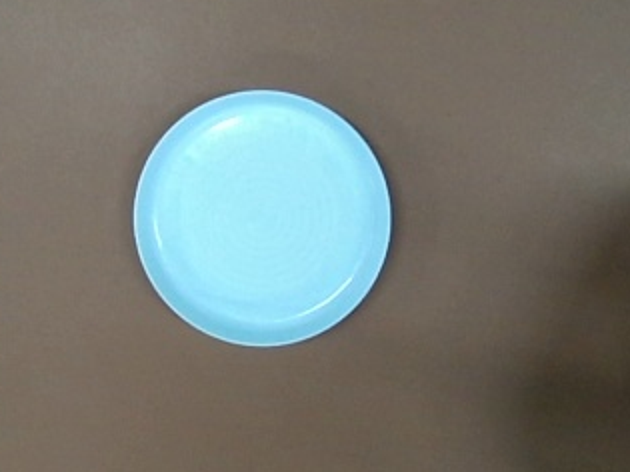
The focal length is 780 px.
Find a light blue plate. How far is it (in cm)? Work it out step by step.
Position in the image: (263, 199)
Edges: (135, 218), (389, 218)
Apparent size = 389 - 135 = 254 px
Physical size ~ 18.4 cm
Distance = focal length * physical size / apparent size = 780 * 18.4 / 254 = 56.5 cm
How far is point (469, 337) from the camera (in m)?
0.578
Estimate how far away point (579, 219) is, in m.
0.554
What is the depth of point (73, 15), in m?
0.567
